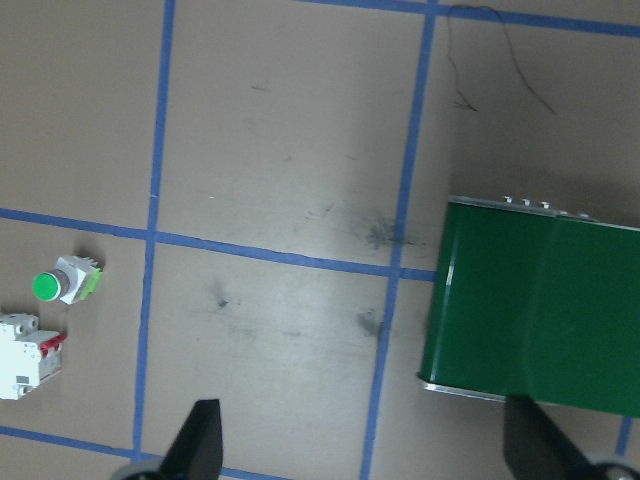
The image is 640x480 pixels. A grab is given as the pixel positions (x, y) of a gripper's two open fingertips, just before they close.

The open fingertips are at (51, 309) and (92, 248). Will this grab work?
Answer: Yes

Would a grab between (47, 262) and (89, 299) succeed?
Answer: Yes

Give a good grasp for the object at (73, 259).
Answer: [[56, 245], [81, 310]]

